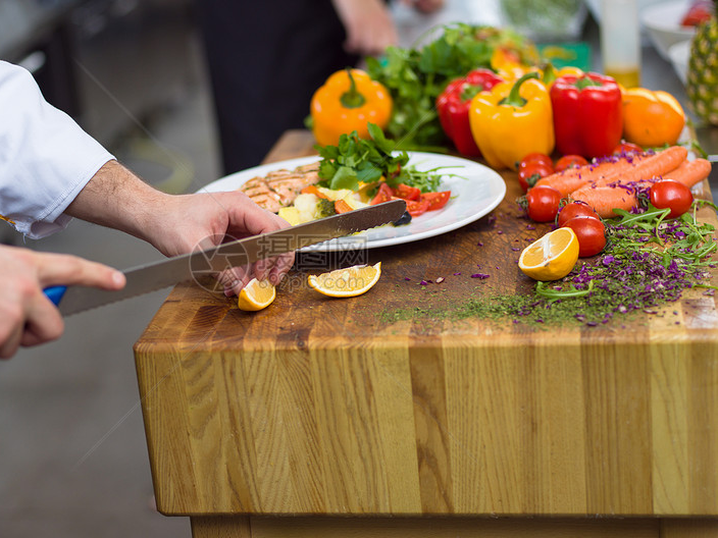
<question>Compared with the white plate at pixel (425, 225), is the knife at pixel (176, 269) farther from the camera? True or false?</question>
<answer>False</answer>
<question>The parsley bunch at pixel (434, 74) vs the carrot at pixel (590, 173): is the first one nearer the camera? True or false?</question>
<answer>False</answer>
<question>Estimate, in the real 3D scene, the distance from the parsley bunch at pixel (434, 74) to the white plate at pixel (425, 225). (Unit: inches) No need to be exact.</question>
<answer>17</answer>
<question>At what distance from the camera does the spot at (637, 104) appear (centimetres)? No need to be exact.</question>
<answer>145</answer>
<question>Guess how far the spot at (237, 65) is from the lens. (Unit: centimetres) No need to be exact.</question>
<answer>217</answer>
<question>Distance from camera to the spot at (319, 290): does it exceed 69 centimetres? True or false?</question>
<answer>True</answer>
